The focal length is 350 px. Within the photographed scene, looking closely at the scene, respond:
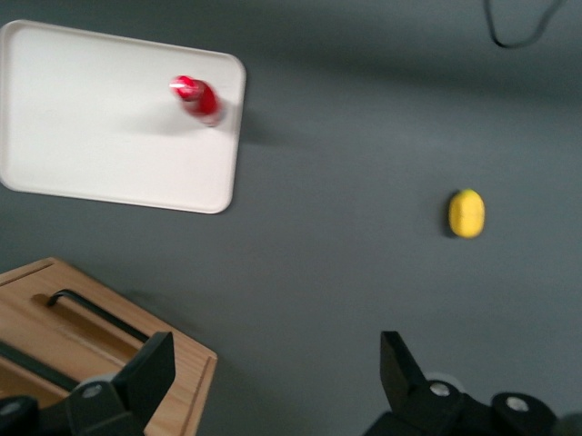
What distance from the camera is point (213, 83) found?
0.579m

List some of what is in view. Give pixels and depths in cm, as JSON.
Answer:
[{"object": "coke bottle", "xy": [196, 98], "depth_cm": 43.7}, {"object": "cream-pink tray", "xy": [92, 127], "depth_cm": 57.4}, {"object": "wooden drawer cabinet", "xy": [82, 354], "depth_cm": 44.3}, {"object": "yellow lemon", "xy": [466, 214], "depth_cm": 60.1}]

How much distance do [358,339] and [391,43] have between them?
1.768 ft

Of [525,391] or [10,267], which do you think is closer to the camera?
[10,267]

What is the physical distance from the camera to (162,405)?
0.450 metres

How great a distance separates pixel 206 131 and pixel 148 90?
114 mm

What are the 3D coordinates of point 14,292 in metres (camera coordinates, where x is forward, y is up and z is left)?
(0.465, -0.099, 0.376)

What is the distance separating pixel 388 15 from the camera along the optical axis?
588 mm

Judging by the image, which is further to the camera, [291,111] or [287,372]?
[287,372]

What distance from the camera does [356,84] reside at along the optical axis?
60.0cm

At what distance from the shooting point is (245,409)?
0.671m

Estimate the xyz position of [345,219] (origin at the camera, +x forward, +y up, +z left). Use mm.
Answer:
(632, -2, -90)

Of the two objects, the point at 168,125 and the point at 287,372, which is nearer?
the point at 168,125

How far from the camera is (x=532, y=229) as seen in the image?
2.187 ft

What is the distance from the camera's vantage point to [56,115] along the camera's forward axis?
567 mm

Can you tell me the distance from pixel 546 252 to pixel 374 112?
17.20 inches

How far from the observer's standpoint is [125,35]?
55.8 cm

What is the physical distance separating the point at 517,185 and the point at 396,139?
0.252m
